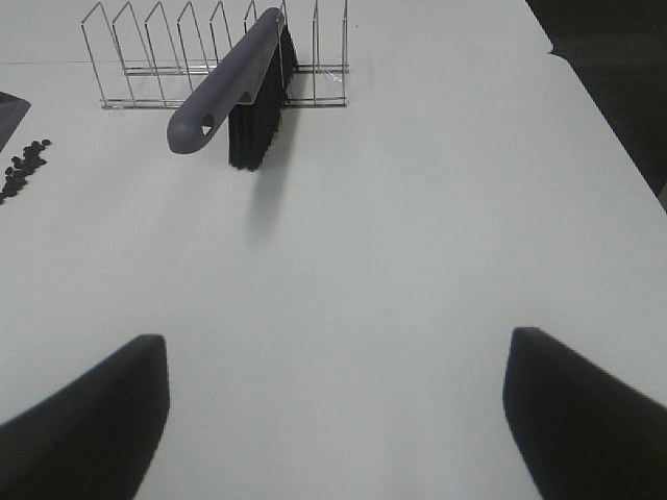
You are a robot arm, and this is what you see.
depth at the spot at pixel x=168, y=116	62.7 cm
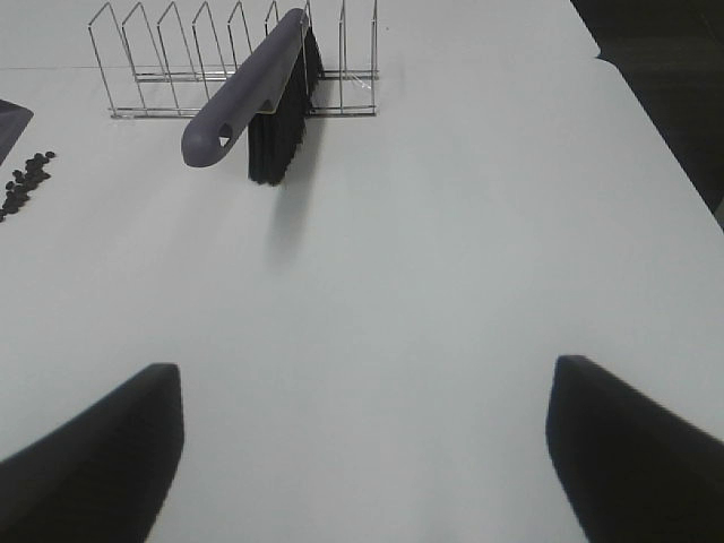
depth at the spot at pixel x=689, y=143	194.2 cm
